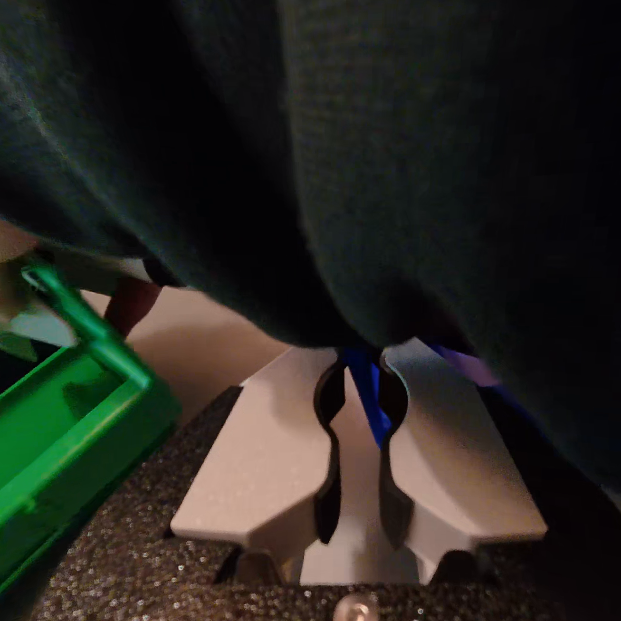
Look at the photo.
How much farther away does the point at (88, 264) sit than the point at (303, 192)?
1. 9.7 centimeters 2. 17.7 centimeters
2

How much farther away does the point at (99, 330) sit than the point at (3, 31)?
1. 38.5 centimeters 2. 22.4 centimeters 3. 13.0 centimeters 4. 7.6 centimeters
3

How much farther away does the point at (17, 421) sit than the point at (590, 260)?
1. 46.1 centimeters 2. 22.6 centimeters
2

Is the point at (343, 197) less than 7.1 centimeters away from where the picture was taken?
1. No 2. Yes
2

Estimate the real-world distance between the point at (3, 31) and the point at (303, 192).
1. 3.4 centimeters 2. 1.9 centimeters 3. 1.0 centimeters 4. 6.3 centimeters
1

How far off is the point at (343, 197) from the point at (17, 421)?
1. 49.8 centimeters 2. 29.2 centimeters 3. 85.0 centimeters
2

